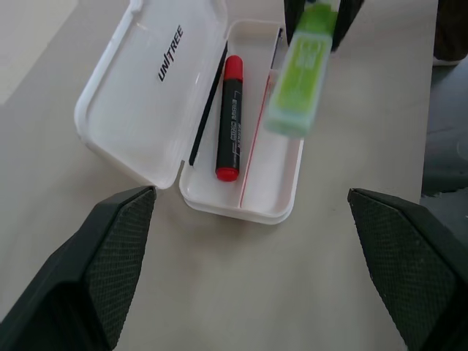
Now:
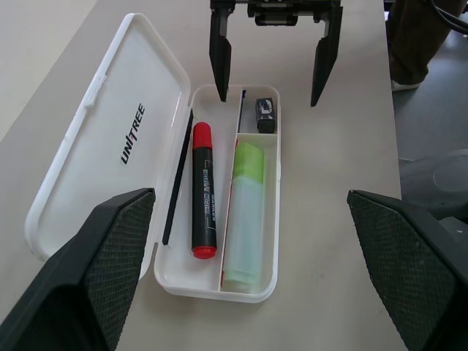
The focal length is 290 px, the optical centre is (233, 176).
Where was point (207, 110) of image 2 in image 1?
[241, 45]
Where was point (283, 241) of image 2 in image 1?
[302, 174]
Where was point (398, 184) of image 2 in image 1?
[422, 134]
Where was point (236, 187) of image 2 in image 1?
[263, 120]
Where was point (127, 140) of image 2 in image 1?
[165, 59]
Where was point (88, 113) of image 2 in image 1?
[134, 19]
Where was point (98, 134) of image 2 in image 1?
[141, 43]
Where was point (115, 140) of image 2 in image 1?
[154, 55]
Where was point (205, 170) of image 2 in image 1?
[234, 100]
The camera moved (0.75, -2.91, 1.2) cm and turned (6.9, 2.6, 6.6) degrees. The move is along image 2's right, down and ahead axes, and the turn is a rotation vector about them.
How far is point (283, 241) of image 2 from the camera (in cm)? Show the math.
Match in image 1: (302, 174)
Lens distortion: small
Without the rotation = (302, 174) rotated by (-6.9, -2.6, -6.6) degrees = (290, 202)
Parallax in y = 202 - 241 = -39 px
Pixels from centre = 202 - 176 = 26 px
Depth = (focal length × move down - pixels from centre × move ahead) / parallax = (290 × (-2.91) - 26 × 1.2) / (-39) = (-843.9 - 31.2) / (-39) = -875.1 / (-39) = 22.4 cm
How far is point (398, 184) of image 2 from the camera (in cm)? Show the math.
Match in image 1: (422, 134)
Lens distortion: small
Without the rotation = (422, 134) rotated by (-6.9, -2.6, -6.6) degrees = (398, 150)
Parallax in y = 150 - 184 = -34 px
Pixels from centre = 150 - 176 = -26 px
Depth = (focal length × move down - pixels from centre × move ahead) / parallax = (290 × (-2.91) - (-26) × 1.2) / (-34) = (-843.9 - (-31.2)) / (-34) = -812.7 / (-34) = 23.9 cm
